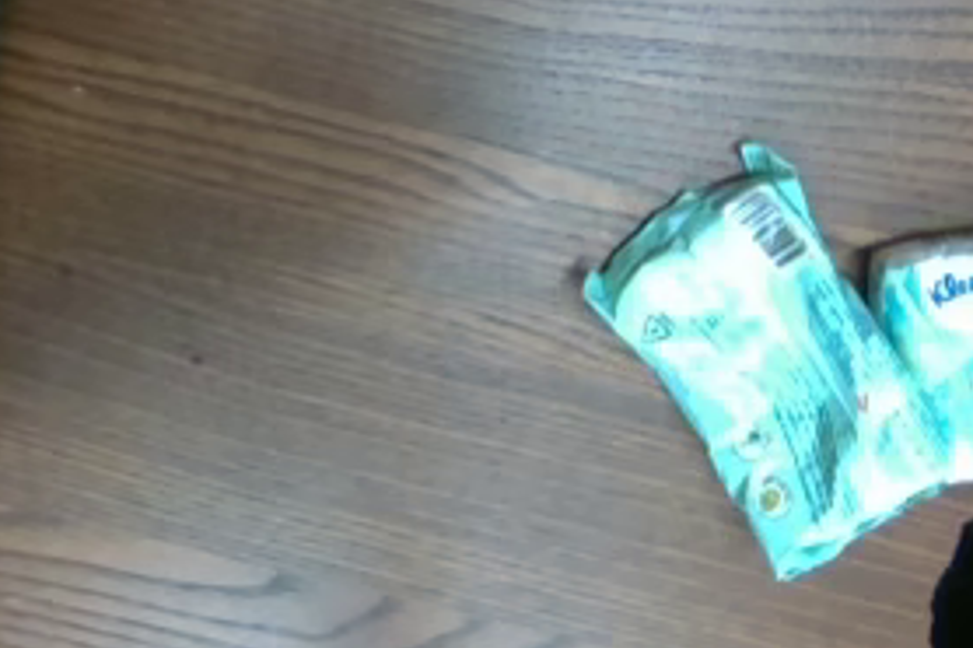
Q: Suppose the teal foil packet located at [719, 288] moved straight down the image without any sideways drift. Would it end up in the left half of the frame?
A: no
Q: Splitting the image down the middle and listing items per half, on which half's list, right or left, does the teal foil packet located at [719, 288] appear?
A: right
